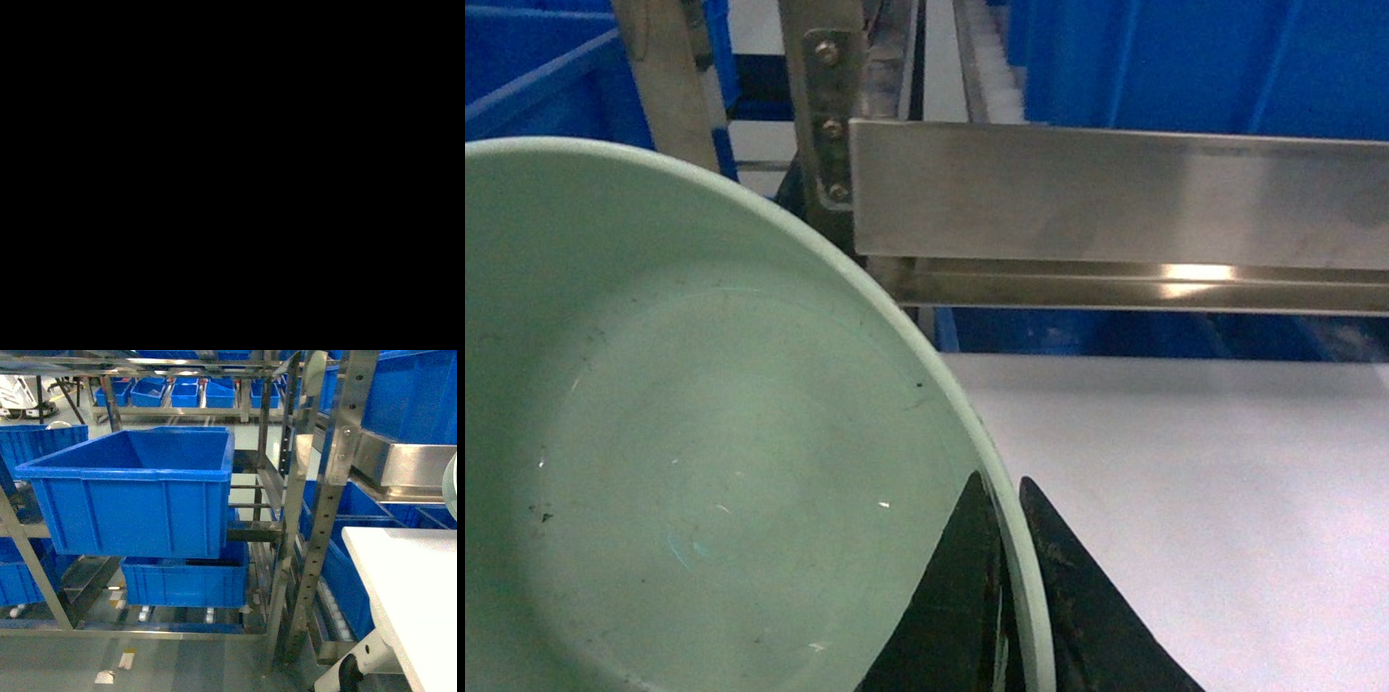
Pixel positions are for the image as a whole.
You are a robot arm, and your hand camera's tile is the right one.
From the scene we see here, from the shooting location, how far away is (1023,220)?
1.049 ft

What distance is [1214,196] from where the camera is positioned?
306 mm

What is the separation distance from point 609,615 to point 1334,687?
13.33 inches

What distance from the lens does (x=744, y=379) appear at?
0.114 meters

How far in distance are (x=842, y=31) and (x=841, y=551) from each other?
1.152 feet

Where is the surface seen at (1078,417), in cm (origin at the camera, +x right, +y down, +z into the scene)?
(10.0, 4.7, 41.4)

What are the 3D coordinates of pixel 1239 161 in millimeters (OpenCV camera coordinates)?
(146, -86, 292)

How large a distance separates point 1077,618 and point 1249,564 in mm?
336

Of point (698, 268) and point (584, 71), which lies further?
point (584, 71)

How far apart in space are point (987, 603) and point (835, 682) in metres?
0.055

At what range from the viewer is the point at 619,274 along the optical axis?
0.346 feet

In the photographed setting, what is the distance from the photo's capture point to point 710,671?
0.118 meters

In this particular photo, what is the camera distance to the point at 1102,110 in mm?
307

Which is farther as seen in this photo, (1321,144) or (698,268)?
(1321,144)

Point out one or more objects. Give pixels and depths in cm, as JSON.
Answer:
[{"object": "shiny stainless-steel rail", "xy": [1138, 195], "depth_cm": 30.7}]

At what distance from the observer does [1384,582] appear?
0.341 meters

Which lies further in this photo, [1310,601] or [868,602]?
[1310,601]

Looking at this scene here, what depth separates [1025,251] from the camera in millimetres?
333
